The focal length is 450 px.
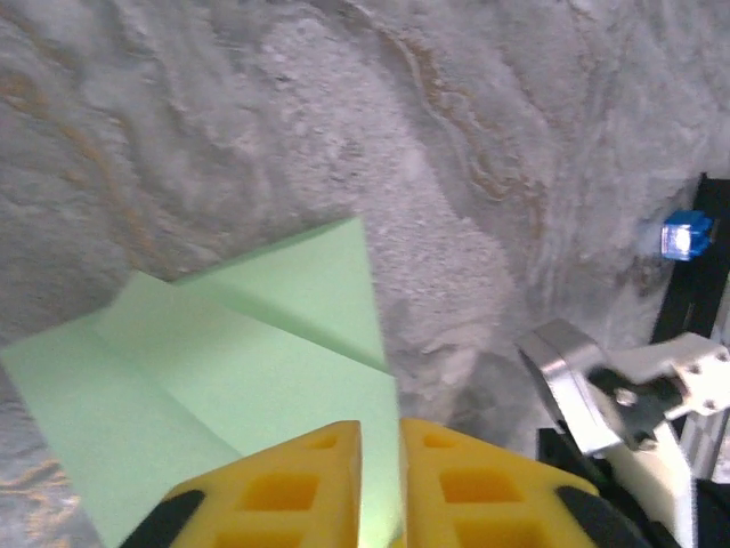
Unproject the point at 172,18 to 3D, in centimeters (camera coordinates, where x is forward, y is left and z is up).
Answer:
(10.3, 4.6, 5.9)

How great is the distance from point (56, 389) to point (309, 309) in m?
0.07

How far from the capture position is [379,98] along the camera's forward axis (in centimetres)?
14.6

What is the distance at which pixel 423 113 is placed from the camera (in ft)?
0.53

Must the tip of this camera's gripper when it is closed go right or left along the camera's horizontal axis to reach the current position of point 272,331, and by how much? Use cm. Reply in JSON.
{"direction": "left", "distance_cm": 3.1}

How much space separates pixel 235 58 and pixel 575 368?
144 mm

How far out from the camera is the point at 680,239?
35.1 cm

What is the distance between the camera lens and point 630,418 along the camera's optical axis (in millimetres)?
143

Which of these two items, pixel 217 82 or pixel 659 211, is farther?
pixel 659 211

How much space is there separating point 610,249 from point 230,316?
262 mm

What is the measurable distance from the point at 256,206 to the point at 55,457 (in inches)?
3.00

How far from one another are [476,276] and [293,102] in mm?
111

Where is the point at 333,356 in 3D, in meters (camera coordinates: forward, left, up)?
(0.151, 0.012, -0.028)

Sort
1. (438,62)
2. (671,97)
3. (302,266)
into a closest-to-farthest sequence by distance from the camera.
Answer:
(302,266) < (438,62) < (671,97)

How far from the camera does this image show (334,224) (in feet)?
0.47

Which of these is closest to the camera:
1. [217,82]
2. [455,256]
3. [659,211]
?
[217,82]

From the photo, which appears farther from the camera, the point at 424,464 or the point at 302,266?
the point at 302,266

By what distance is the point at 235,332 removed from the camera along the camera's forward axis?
0.13 m

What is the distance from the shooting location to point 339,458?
7.3cm

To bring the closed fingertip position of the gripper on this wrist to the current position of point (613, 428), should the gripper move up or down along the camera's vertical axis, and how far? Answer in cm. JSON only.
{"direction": "down", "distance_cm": 1.9}

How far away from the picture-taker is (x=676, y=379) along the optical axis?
0.14m

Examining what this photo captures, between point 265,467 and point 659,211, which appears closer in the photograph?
point 265,467

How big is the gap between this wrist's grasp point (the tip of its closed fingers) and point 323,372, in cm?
5.9

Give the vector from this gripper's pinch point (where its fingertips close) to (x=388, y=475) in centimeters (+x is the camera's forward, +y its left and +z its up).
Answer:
(8.7, -0.6, -4.6)

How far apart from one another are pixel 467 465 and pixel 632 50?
29.6 cm

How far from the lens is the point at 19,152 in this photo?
88mm

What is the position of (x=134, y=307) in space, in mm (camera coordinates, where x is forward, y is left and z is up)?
(107, 57, -8)
